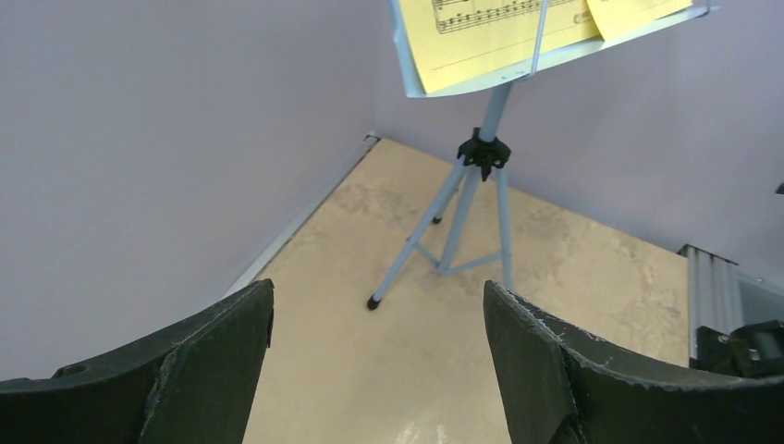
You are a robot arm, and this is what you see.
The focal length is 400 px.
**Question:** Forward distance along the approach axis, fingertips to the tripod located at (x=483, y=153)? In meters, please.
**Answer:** 0.292

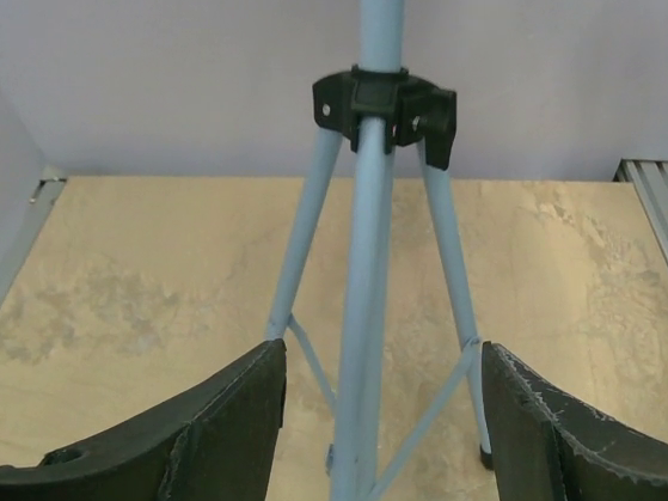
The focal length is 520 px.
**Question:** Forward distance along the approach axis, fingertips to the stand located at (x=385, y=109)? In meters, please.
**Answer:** 0.110

